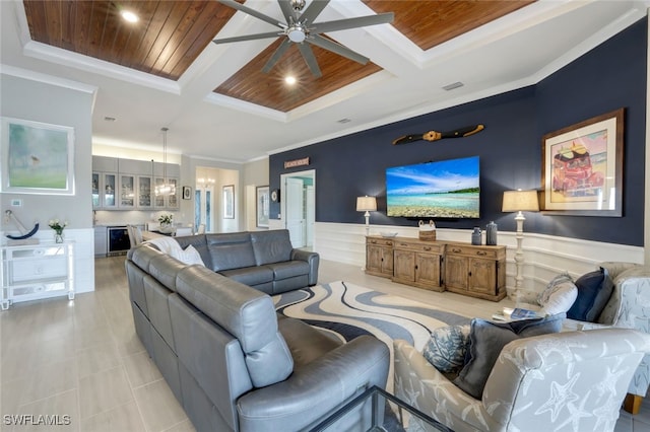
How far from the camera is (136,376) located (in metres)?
2.10

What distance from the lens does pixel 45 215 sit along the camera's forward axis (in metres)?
3.83

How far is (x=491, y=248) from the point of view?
3697mm

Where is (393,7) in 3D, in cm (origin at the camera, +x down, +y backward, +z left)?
(-192, -257, -63)

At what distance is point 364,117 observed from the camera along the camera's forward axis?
5.23 meters

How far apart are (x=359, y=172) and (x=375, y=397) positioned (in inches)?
198

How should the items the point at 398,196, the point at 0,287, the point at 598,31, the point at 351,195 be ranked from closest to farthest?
the point at 598,31
the point at 0,287
the point at 398,196
the point at 351,195

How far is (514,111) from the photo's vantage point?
383 centimetres

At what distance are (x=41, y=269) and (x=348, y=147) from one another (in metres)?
5.43

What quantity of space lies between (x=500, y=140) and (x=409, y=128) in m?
1.53

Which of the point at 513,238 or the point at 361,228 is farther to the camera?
the point at 361,228

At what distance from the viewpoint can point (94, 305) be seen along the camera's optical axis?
3.57m

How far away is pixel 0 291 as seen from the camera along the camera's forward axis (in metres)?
3.40

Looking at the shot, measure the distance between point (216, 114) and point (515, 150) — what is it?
15.8ft

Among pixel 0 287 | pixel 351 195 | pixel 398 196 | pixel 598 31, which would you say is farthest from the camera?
pixel 351 195

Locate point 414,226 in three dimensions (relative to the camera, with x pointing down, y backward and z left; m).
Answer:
(0.19, -5.02, -1.62)

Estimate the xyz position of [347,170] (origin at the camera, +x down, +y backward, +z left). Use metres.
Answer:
(-1.00, -6.20, -0.51)

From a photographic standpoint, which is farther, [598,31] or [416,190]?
[416,190]

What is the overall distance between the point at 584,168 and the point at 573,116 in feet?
2.03

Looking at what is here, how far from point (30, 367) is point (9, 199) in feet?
8.82

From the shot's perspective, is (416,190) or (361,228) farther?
(361,228)

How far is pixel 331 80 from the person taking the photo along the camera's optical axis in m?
4.06

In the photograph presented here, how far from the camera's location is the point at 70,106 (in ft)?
12.9
